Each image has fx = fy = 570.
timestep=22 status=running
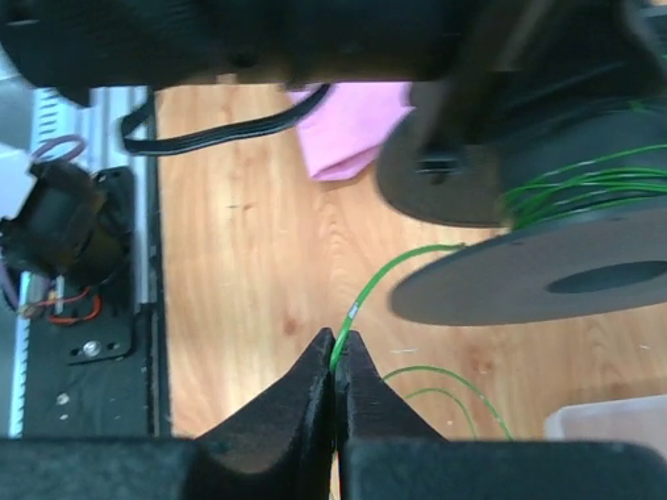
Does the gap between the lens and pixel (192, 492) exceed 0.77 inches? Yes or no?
yes
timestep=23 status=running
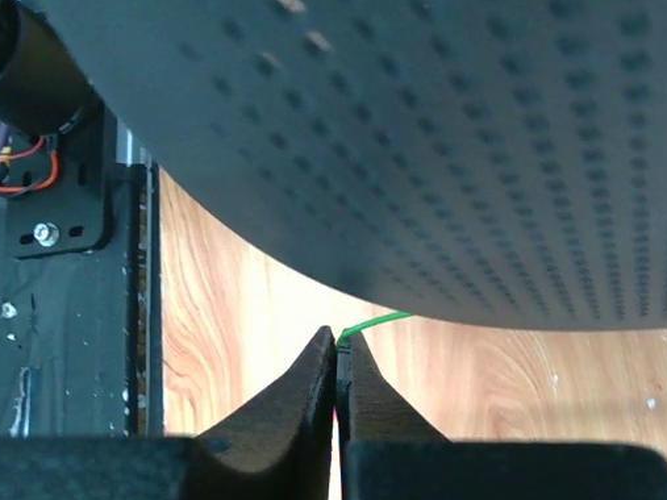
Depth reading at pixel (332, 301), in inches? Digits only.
11.3
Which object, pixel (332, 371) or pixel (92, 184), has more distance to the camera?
pixel (92, 184)
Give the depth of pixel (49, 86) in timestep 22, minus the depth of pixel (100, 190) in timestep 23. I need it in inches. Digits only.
-7.8
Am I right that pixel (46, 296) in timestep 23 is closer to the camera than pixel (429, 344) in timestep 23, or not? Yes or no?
no
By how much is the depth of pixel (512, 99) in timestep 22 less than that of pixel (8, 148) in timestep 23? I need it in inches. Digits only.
7.5
